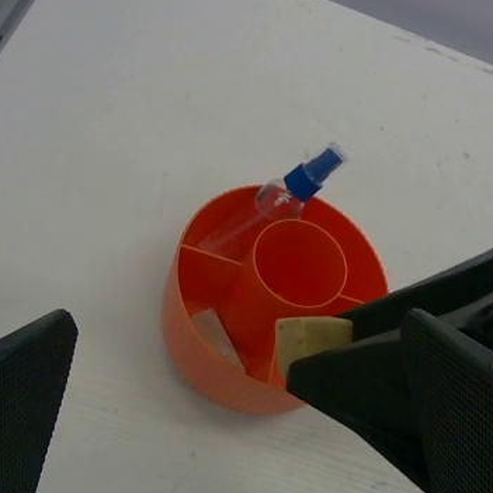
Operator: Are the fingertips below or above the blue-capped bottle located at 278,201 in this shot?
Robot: below
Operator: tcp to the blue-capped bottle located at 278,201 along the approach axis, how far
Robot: 195 mm
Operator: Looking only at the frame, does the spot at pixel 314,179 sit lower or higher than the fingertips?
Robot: higher
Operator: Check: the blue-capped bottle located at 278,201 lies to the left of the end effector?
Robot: nope
